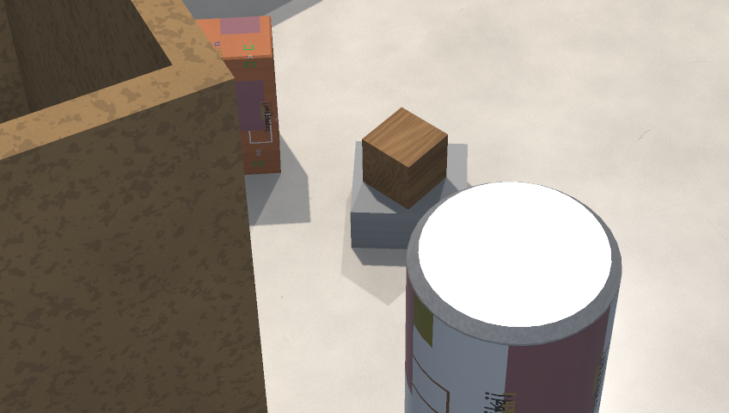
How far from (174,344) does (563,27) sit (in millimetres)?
350

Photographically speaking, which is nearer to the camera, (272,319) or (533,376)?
(533,376)

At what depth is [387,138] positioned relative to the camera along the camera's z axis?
659 mm

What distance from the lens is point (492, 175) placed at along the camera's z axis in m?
0.712

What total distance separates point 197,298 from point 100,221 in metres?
0.055

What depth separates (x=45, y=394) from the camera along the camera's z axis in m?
0.485

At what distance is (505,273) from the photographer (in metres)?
0.528

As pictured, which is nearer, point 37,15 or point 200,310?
point 200,310

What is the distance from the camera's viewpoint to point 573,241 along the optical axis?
537 millimetres

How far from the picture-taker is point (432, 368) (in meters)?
0.543

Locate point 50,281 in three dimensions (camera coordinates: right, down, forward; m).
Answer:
(-0.091, 0.022, 0.452)

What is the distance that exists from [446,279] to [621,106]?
0.807ft

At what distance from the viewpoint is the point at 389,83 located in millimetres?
755

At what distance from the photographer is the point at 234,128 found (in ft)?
1.464

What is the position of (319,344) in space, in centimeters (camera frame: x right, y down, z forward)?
(-1.9, 5.7, 64.7)

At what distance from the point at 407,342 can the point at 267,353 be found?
10.2cm

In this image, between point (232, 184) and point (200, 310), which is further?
point (200, 310)

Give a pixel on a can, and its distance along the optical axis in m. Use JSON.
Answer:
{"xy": [509, 303], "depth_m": 0.519}
